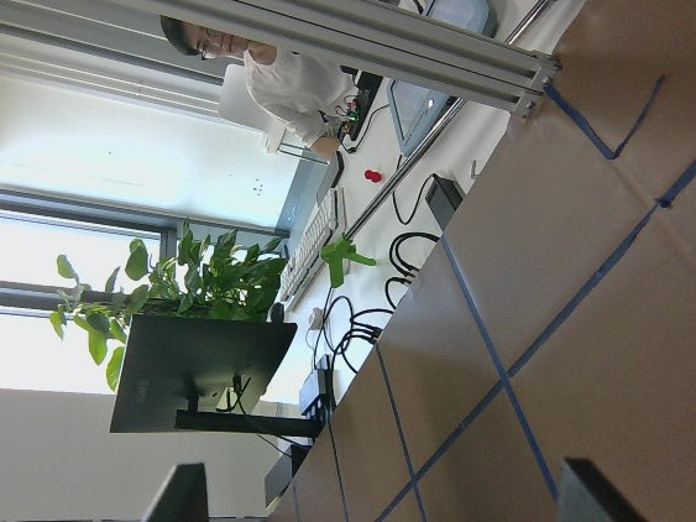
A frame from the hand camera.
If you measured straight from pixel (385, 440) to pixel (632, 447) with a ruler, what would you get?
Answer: roughly 45.0 centimeters
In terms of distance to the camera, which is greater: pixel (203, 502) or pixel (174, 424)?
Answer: pixel (174, 424)
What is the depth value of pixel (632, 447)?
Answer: roughly 47.7 centimeters
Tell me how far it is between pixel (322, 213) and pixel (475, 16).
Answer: roughly 67.7 centimeters
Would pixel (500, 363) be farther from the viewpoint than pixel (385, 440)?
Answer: nope
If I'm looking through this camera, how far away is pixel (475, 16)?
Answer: roughly 87.4 centimeters
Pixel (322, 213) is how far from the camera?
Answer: roughly 144.8 centimeters
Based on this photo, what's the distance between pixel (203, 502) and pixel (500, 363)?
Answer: roughly 54.9 centimeters
